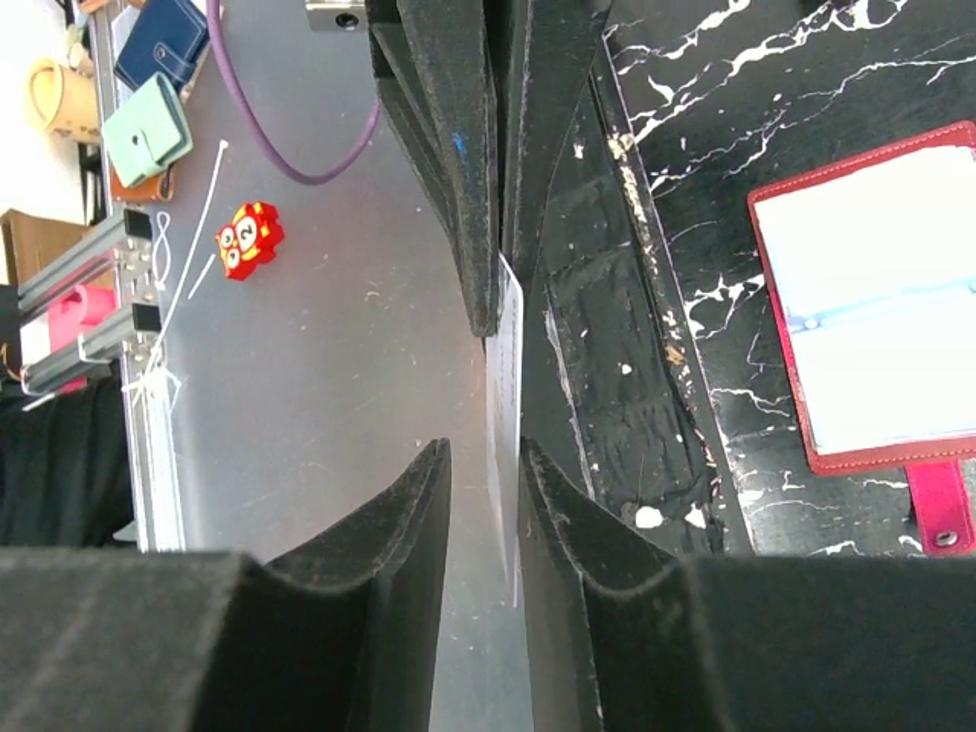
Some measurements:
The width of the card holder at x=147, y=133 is 7.7 cm.
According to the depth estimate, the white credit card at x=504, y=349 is 15.0 cm from the camera.
